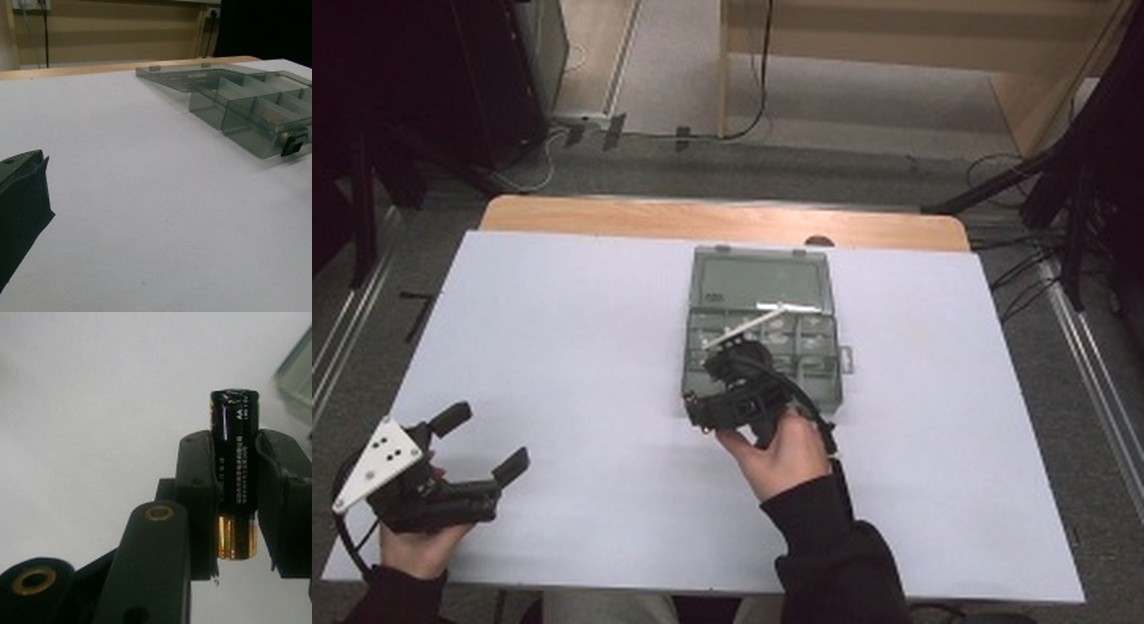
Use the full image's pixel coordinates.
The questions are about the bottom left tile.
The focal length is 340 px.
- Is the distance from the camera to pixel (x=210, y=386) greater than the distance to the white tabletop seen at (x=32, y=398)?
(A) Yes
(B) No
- (B)
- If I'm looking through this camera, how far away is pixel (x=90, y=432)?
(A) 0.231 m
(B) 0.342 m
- (A)
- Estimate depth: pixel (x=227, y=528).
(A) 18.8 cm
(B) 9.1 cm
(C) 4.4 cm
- (B)
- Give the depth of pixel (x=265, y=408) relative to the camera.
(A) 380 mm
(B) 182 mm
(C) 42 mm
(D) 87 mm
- (B)
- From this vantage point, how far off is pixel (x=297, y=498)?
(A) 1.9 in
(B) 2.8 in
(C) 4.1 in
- (B)
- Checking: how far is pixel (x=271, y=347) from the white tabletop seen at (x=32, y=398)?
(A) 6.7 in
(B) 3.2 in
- (A)
